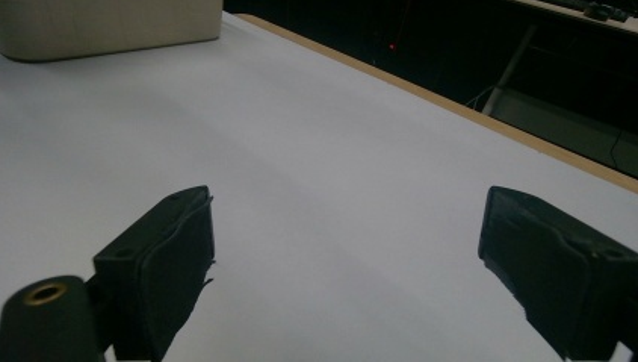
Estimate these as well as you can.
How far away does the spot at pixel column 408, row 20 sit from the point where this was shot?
184 centimeters
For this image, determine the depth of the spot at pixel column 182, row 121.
28 centimeters
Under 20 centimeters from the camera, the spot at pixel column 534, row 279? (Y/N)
Y
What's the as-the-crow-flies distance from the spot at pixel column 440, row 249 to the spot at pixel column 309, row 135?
15 centimeters
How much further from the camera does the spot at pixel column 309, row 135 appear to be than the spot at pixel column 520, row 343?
13 centimeters
